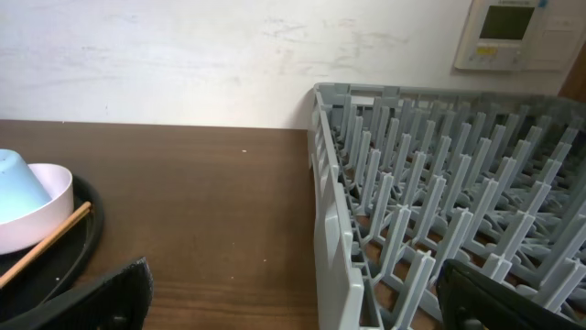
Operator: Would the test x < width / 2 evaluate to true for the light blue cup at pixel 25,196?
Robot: yes
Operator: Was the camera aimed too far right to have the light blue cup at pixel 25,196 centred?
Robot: yes
